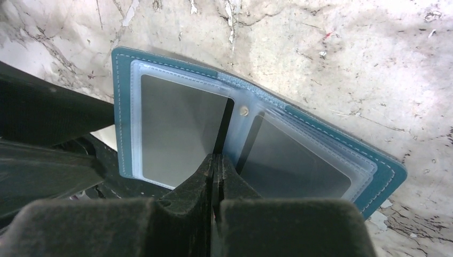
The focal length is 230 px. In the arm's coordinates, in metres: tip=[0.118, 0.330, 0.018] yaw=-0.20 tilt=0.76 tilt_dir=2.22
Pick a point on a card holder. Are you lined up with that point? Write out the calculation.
Card holder: at (183, 101)
Spot straight below the gripper: (225, 153)
Offset right in the image ≈ -0.018 m
Offset up in the image ≈ 0.037 m
Image right, in the arm's axes = (cos(yaw), sin(yaw)) = (cos(-0.20), sin(-0.20)) = (0.980, -0.199)
Image up, in the arm's axes = (-sin(yaw), cos(yaw)) = (0.199, 0.980)
Move = offset right · image right + offset up · image up = -0.018 · (0.980, -0.199) + 0.037 · (0.199, 0.980) = (-0.010, 0.040) m
New position = tip + move = (0.118, 0.330) + (-0.010, 0.040) = (0.108, 0.370) m
Distance to move = √((-0.010)² + 0.040²) = 0.041 m
Lined up (within 0.02 m)? 0.041 ≥ 0.02, so no
